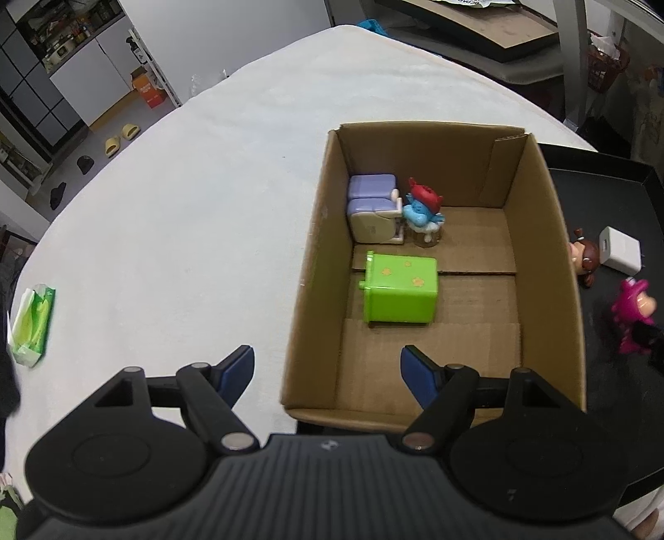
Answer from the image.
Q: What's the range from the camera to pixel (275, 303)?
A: 10.1 inches.
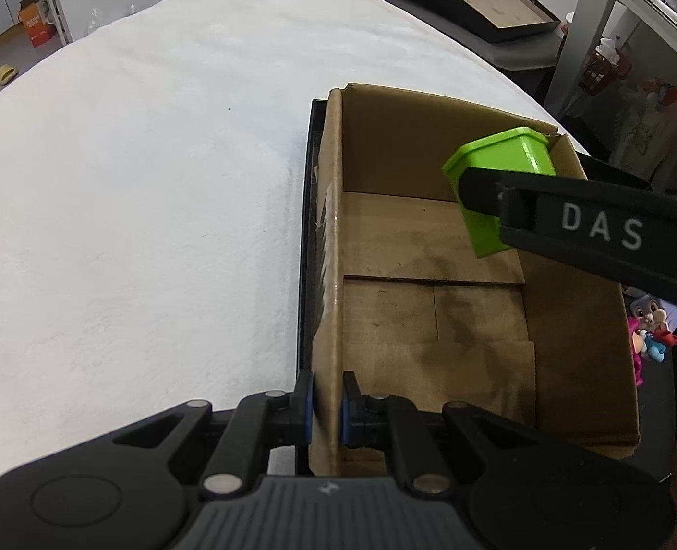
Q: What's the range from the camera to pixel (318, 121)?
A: 10.2 inches.
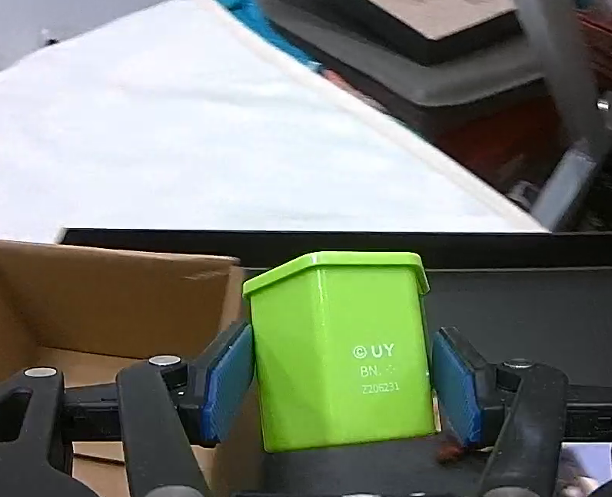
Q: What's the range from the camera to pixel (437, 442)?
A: 11.0 inches.
